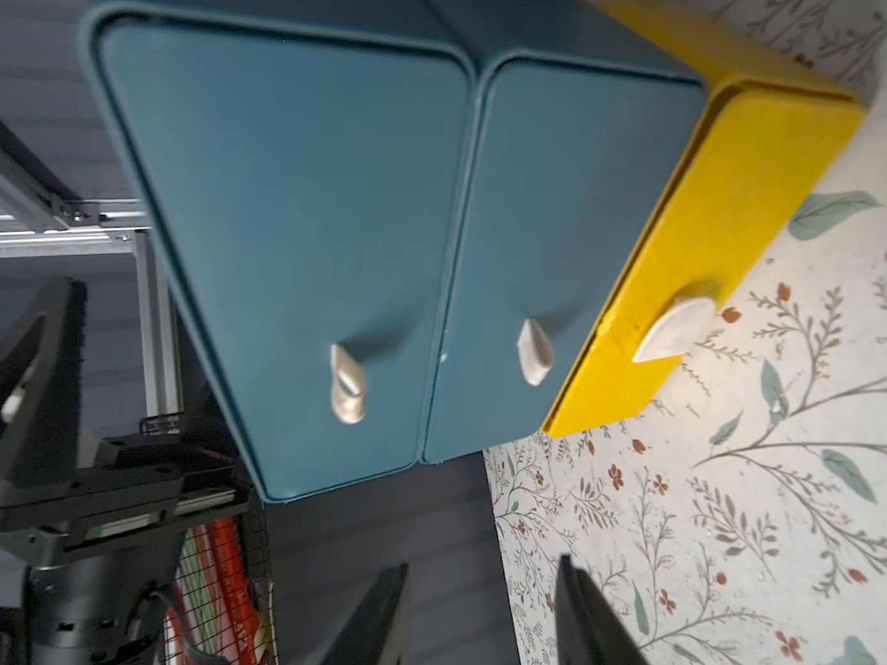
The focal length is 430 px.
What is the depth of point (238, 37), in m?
0.080
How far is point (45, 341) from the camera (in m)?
0.165
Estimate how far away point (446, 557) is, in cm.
58.9
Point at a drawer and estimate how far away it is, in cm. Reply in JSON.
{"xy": [295, 125], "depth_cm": 9.4}
